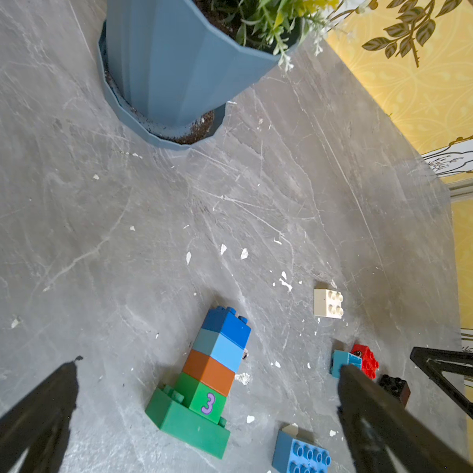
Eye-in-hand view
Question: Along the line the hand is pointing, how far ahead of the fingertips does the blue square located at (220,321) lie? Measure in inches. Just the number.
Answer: 4

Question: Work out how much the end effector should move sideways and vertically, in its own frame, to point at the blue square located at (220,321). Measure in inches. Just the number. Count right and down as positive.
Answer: [1, 3]

